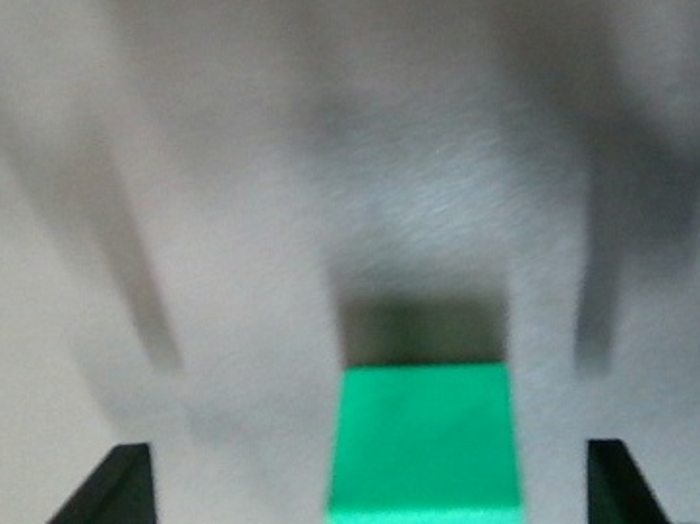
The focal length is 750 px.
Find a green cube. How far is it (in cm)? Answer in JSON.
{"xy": [426, 499], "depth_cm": 12.8}
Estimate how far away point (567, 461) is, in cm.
18.0
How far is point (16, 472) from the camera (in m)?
0.19
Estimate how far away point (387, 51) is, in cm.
12.7
